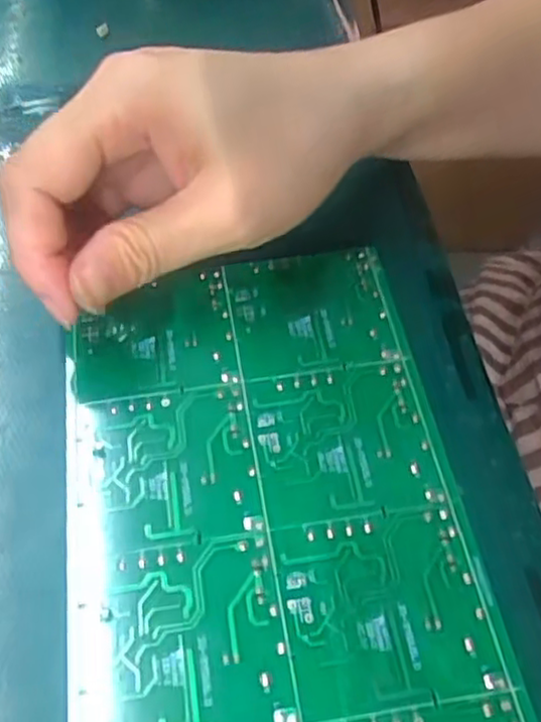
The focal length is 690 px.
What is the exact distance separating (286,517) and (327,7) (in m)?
0.309

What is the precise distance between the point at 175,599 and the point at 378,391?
84 mm

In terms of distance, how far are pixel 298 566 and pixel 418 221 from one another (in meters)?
0.150

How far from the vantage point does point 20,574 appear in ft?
0.618

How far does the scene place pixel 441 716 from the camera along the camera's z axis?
0.172m

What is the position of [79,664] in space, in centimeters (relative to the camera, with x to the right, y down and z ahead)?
(-4.7, 7.4, 17.5)

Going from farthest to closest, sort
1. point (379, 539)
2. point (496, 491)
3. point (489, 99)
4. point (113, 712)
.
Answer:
1. point (489, 99)
2. point (496, 491)
3. point (379, 539)
4. point (113, 712)

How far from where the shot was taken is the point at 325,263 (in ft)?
0.784

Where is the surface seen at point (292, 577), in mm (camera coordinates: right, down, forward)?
(6, 56, 186)

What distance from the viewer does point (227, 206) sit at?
19.2 cm

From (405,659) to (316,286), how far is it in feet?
0.376

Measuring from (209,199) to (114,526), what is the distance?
9.5 centimetres

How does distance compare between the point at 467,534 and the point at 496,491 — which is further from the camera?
the point at 496,491

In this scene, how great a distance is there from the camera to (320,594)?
184 millimetres

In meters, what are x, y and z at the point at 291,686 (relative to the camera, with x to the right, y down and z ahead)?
(0.005, 0.077, 0.174)

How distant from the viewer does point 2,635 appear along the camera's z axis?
0.592 feet

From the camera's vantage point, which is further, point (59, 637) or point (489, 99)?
point (489, 99)

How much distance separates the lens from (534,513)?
215mm

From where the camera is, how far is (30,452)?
205mm

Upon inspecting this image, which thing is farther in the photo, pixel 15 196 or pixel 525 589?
pixel 525 589

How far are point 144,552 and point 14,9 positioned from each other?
258mm

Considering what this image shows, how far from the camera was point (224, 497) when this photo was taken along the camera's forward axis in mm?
197

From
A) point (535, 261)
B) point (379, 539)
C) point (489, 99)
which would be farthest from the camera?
point (535, 261)
